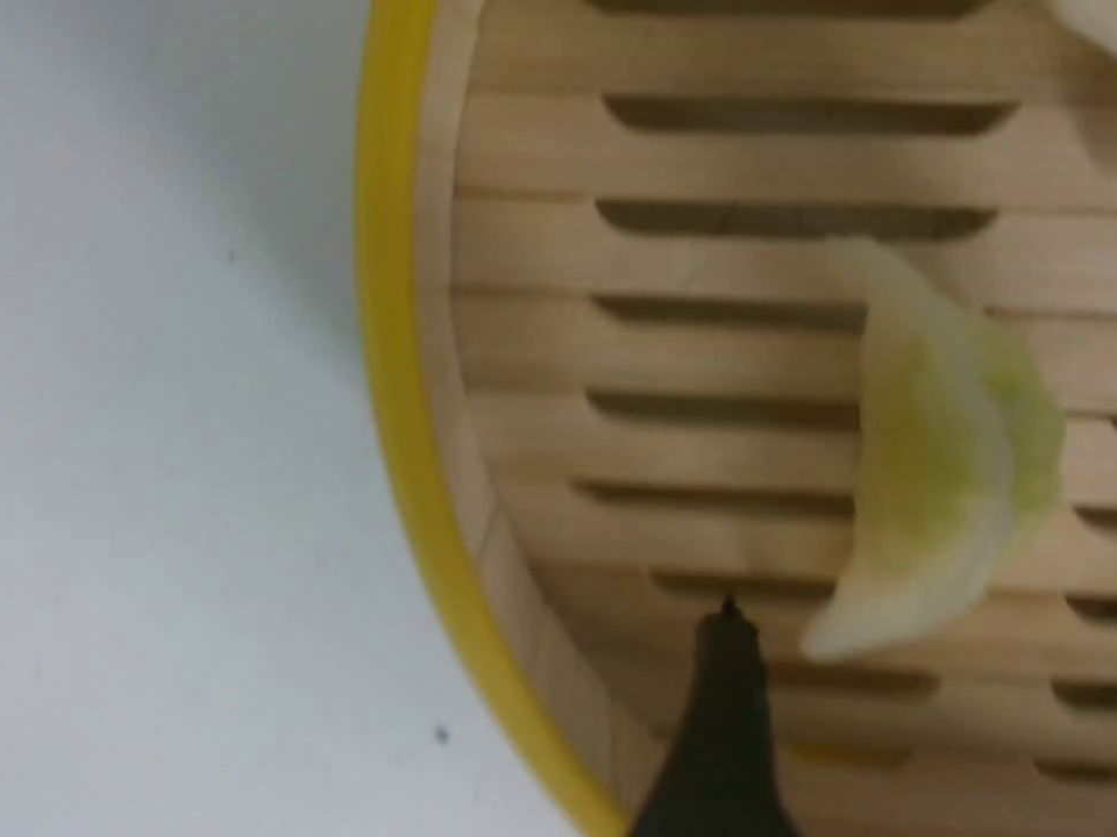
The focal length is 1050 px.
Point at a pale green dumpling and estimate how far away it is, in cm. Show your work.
Pixel: (933, 465)
Edges: (860, 451), (1059, 466)
Apparent span = √((1059 − 860)² + (466 − 451)²) = 200 px
Physical span ≈ 2.8 cm
Depth = focal length × physical span / apparent span = 1050 × 2.8 / 200 = 14.7 cm
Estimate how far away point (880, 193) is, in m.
0.142
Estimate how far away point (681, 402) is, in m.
0.149
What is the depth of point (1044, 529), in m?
0.153
